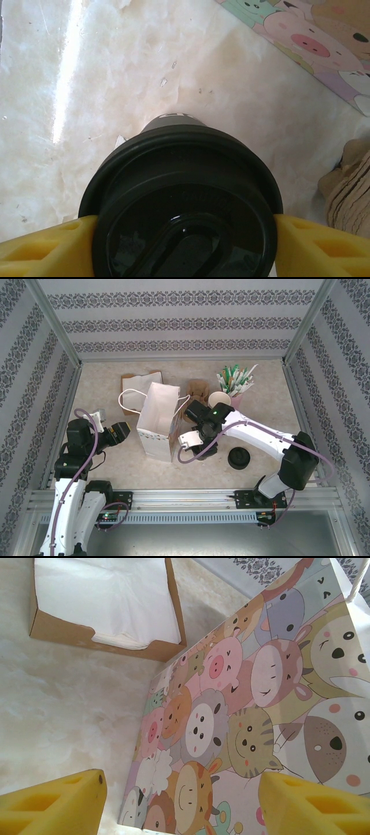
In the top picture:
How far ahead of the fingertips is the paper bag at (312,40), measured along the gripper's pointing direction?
8.3 cm
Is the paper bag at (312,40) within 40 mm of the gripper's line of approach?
no
